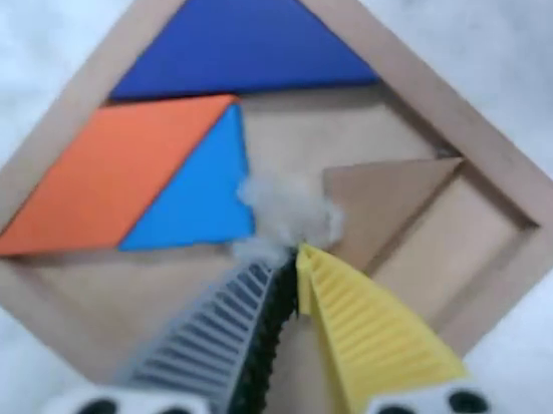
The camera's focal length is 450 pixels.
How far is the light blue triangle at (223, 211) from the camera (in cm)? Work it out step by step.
Real size ≈ 2.4 cm
Edge pixels: (175, 174), (251, 233)
Size in pixels = √((251 - 175)² + (233 - 174)²) = 96 px
Distance from the camera = focal length · real size / size in pixels = 450 · 2.4 / 96 = 11.2 cm
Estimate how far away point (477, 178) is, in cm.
11.6
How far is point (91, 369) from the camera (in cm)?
13.0
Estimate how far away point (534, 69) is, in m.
0.116
